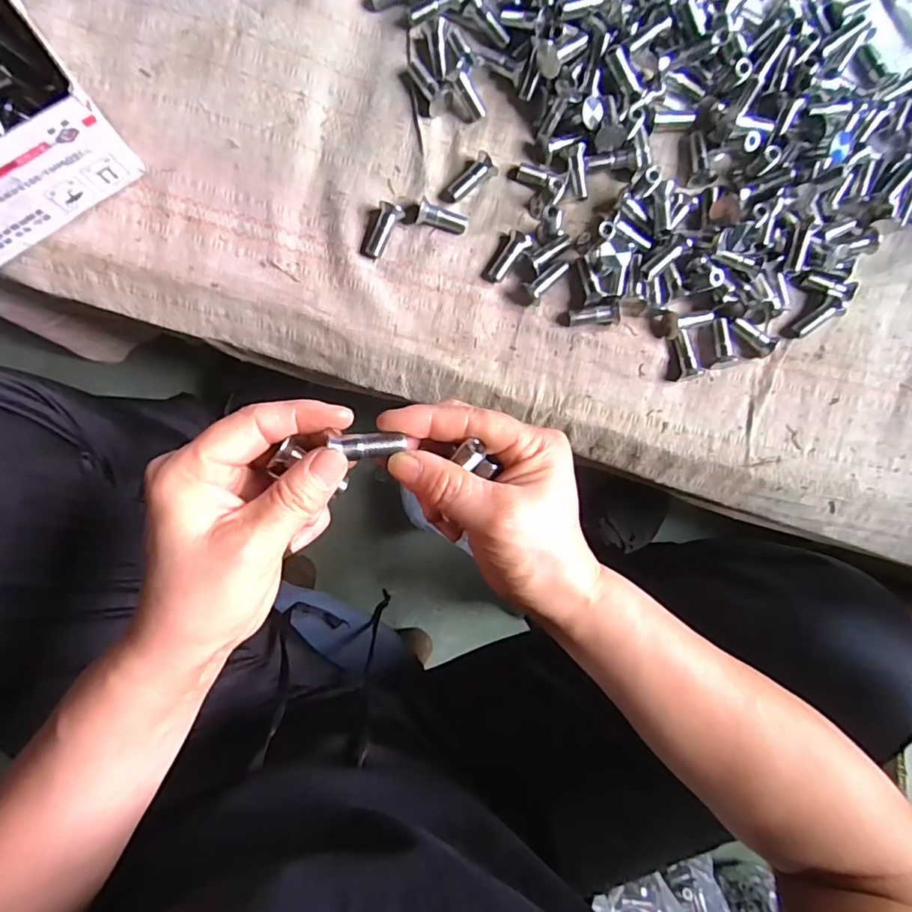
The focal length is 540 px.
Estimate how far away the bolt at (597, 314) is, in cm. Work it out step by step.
Edge pixels: (567, 316), (619, 314)
Physical size ≈ 3.7 cm
Size in pixels = √((619 - 567)² + (316 - 314)²) = 52 px
Depth = focal length × physical size / size in pixels = 540 × 3.7 / 52 = 38.4 cm
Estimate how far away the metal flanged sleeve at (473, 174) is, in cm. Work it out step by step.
Edge pixels: (443, 201), (492, 158)
Physical size ≈ 4.5 cm
Size in pixels = √((492 - 443)² + (201 - 158)²) = 65 px
Depth = focal length × physical size / size in pixels = 540 × 4.5 / 65 = 37.4 cm
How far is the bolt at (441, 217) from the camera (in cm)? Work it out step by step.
Edge pixels: (417, 211), (468, 224)
Physical size ≈ 3.6 cm
Size in pixels = √((468 - 417)² + (224 - 211)²) = 53 px
Depth = focal length × physical size / size in pixels = 540 × 3.6 / 53 = 36.7 cm
